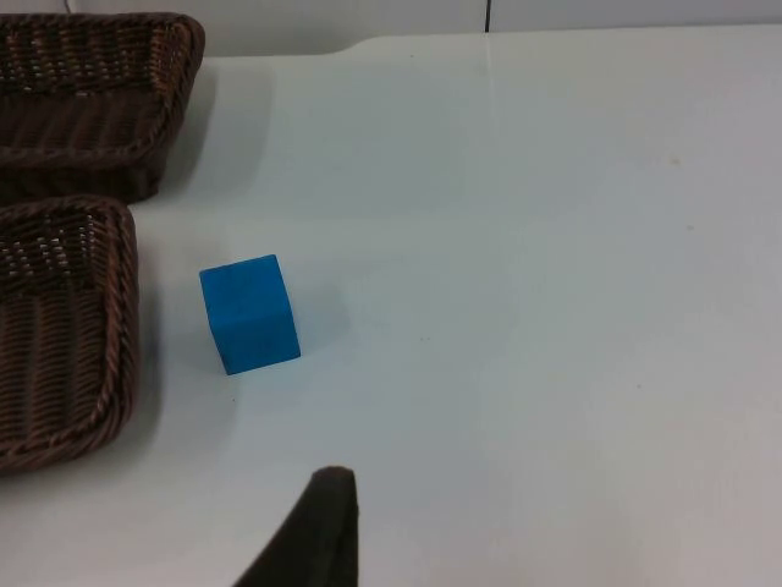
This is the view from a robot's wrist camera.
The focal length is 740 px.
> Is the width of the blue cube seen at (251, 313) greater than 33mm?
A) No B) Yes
B) Yes
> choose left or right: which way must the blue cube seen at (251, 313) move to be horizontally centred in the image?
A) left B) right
B) right
